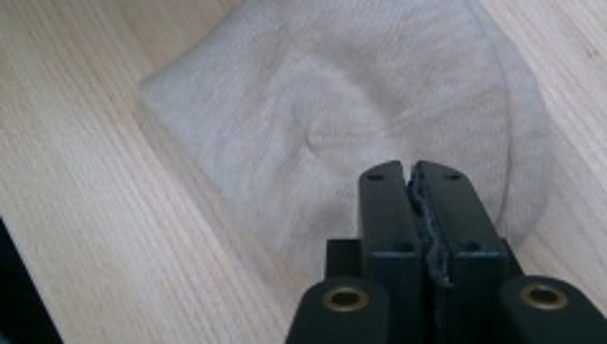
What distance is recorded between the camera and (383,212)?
2.94 inches

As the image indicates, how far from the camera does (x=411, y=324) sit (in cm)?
6.5

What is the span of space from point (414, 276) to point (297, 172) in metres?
0.087

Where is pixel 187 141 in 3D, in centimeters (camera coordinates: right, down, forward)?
(-3.1, -0.8, 15.7)

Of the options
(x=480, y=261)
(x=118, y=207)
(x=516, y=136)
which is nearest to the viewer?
(x=480, y=261)

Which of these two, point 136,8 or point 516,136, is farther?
point 136,8

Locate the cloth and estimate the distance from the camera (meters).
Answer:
(332,80), 0.150 meters

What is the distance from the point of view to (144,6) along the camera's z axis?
170 mm

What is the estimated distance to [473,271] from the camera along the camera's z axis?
62 mm

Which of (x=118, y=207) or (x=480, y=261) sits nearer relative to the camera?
(x=480, y=261)

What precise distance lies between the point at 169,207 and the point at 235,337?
0.127 feet

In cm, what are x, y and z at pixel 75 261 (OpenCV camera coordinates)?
(-6.0, 2.4, 15.3)

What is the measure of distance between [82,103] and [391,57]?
8.9 centimetres

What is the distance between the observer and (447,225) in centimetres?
6.9

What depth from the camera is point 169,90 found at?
16.2 cm

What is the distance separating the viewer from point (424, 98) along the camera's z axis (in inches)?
5.53

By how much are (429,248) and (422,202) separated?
1.1 centimetres

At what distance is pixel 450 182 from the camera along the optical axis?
0.081 metres
